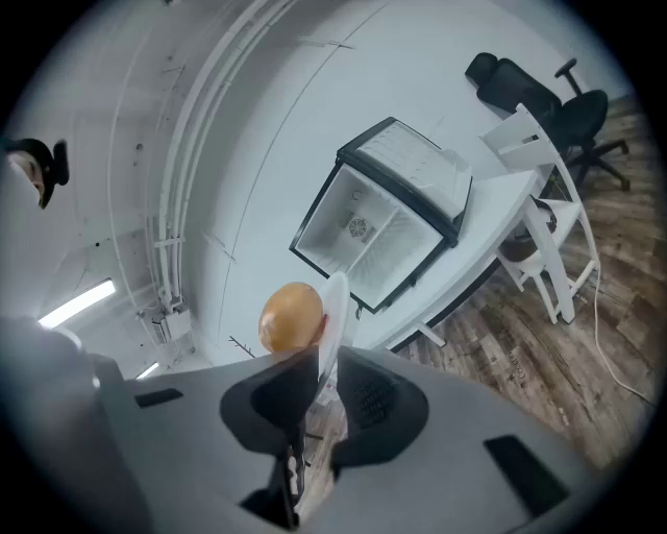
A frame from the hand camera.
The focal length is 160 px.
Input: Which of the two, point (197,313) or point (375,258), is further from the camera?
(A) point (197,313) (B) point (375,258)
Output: A
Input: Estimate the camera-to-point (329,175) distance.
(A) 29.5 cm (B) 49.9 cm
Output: B
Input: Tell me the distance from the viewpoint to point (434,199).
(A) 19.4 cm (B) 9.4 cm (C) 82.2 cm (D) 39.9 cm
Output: D
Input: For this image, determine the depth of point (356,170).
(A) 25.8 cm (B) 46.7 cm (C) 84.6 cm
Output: B
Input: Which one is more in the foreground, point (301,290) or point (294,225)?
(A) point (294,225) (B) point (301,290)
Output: B
